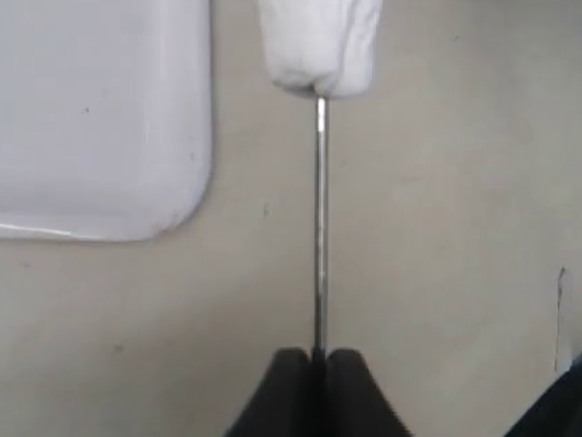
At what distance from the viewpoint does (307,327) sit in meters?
0.269

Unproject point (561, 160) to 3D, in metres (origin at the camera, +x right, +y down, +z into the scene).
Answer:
(0.186, -0.040, 0.452)

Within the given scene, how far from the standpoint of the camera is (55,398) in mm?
197

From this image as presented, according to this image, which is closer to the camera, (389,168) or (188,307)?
(188,307)

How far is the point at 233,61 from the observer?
10.14 inches

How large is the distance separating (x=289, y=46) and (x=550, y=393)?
38.2cm

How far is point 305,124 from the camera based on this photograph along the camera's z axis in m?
0.281

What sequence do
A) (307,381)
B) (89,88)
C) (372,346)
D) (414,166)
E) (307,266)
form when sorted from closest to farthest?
(307,381)
(89,88)
(307,266)
(372,346)
(414,166)

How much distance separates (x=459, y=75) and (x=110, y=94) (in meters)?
0.219

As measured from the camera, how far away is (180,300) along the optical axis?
0.751ft

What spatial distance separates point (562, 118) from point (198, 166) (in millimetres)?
321

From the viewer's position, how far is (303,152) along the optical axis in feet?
0.913

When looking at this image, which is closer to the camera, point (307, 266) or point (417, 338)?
point (307, 266)

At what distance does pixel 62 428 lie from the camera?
0.197m

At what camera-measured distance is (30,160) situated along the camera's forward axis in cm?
19.9

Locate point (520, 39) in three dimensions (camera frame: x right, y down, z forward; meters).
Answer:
(0.149, -0.116, 0.427)

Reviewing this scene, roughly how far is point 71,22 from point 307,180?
0.361 feet

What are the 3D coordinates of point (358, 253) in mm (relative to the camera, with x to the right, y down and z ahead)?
(30, 16, 296)

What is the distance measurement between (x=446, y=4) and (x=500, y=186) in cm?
10.9

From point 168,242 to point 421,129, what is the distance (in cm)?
16.6

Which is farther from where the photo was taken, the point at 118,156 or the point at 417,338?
the point at 417,338

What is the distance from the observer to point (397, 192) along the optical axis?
12.62 inches

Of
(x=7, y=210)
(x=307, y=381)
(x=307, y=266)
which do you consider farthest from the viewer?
(x=307, y=266)
